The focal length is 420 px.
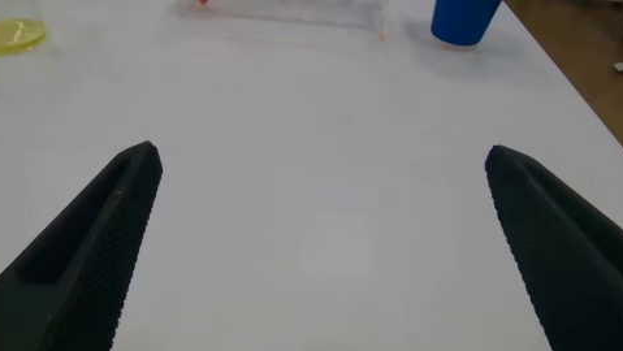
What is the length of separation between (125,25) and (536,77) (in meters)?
0.456

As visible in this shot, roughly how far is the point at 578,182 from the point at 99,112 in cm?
40.0

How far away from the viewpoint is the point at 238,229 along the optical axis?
27.9cm

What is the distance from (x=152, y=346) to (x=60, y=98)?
0.249 meters

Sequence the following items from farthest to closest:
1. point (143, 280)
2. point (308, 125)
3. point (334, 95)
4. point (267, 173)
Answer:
1. point (334, 95)
2. point (308, 125)
3. point (267, 173)
4. point (143, 280)

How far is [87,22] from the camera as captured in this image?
45.5 centimetres

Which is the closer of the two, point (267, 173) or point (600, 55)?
point (267, 173)

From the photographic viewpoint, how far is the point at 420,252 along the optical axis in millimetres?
283

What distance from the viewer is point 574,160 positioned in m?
0.371

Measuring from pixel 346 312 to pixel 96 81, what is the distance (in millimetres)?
305

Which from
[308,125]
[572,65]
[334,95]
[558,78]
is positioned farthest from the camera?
[572,65]

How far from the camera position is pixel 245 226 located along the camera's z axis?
0.923 ft

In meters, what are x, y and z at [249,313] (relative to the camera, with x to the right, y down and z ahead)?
(-0.036, 0.079, 0.238)

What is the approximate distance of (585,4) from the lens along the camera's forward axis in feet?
9.108

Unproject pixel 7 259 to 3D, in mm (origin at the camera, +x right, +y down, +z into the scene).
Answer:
(-183, 50, 243)

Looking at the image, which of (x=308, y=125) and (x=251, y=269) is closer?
(x=251, y=269)

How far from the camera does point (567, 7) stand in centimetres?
270.5

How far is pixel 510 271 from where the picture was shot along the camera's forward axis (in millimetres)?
281

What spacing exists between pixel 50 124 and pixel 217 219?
0.171 metres

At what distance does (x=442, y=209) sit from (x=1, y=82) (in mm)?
391

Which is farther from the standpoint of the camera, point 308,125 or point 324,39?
point 324,39

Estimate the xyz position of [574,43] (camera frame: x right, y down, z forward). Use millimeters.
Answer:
(1404, -707, 2311)

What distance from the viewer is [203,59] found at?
16.72 inches
